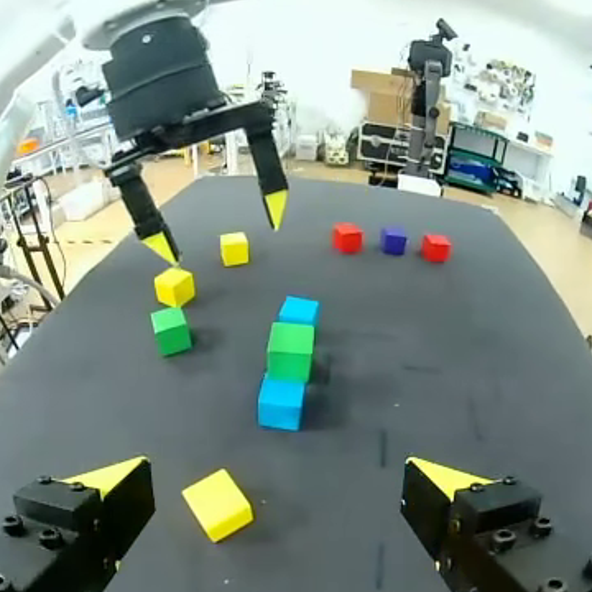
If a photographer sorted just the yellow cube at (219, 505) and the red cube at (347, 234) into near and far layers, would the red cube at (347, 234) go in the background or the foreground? the background
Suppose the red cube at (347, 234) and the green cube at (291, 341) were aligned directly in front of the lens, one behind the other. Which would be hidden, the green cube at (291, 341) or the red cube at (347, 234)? the red cube
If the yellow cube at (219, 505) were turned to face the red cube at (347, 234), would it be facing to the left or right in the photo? right
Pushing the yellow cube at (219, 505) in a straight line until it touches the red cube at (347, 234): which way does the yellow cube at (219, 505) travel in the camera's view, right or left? right
